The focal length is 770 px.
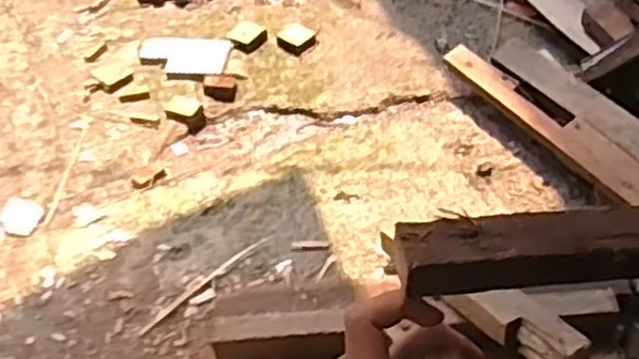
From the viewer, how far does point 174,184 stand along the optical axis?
131.9cm

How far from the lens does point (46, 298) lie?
118.7 cm

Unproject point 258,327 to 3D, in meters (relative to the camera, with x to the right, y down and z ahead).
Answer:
(-0.079, 0.194, 1.012)

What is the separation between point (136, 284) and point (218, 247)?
0.13 m

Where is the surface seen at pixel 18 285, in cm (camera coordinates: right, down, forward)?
(-45.4, 16.2, 121.5)

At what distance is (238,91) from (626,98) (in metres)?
0.70

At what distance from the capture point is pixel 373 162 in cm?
129.0

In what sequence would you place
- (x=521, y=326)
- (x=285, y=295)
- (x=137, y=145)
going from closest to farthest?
1. (x=521, y=326)
2. (x=285, y=295)
3. (x=137, y=145)

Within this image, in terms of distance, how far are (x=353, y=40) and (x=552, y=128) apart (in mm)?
501

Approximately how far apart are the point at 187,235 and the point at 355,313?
897 mm

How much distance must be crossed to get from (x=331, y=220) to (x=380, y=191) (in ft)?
0.30

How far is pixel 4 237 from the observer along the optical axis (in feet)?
4.22

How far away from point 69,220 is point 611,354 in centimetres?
86.3

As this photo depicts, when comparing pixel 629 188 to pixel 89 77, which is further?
pixel 89 77

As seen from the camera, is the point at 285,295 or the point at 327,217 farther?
the point at 327,217

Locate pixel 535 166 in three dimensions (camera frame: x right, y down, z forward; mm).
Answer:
(357, -22, 1235)

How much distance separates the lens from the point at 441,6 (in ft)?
5.08

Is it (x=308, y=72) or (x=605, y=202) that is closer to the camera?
(x=605, y=202)

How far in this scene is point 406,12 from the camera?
157.0 cm

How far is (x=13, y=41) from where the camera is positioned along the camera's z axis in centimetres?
165.4

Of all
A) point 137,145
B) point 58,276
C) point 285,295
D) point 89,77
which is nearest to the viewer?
point 285,295

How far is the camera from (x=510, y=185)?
4.003 feet

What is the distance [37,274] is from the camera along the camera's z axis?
1.22m
